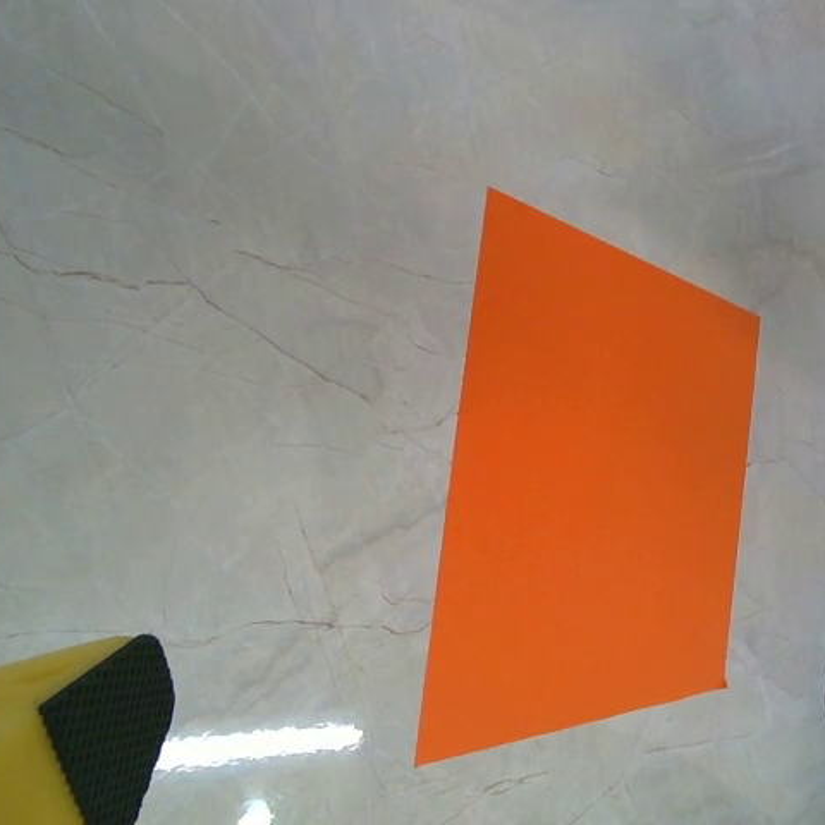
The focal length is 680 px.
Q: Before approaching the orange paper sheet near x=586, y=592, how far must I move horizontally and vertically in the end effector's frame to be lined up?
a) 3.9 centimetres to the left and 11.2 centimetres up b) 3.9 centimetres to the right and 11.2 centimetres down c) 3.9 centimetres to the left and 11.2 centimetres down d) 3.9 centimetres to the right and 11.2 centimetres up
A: b
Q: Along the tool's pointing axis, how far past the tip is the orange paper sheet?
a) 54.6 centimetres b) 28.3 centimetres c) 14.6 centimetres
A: c
